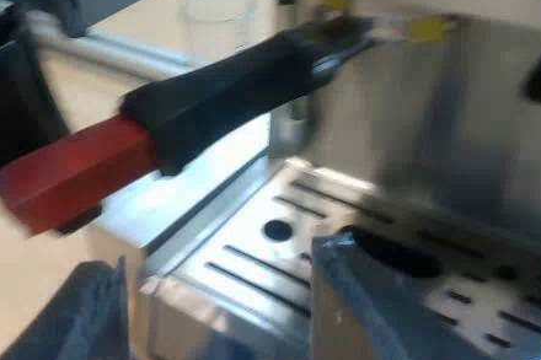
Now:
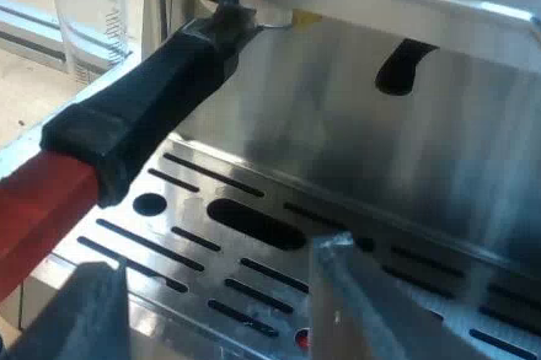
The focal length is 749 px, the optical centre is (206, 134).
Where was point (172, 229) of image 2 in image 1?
[300, 255]
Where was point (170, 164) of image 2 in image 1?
[297, 192]
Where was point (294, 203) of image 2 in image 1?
[428, 230]
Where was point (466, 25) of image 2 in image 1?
out of view
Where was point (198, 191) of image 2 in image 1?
[325, 217]
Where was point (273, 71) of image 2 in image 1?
[403, 94]
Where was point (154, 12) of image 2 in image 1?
hidden
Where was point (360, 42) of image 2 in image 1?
[498, 59]
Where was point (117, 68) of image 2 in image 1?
hidden
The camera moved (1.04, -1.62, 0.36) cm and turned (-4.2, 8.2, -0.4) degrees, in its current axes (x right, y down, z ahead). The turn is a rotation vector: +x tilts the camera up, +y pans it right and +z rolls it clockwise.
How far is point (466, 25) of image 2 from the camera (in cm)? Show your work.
Same point in image 1: out of view, so can't triangulate
Depth ≈ 20.3 cm
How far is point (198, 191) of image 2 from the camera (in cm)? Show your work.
Same point in image 1: (325, 217)
Lens distortion: small
Corrected for the turn = (325, 217) rotated by (4.2, -8.2, 0.4) degrees = (216, 161)
Parallax in y = 161 − 191 = -30 px
Pixels from centre = 161 − 134 = 27 px
Depth = (focal length × move down − pixels from centre × move ahead) ÷ parallax = (749 × (-1.62) − 27 × 0.36) ÷ (-30) = (-1213.38 − 9.72) ÷ (-30) = -1223.1 ÷ (-30) = 40.8 cm
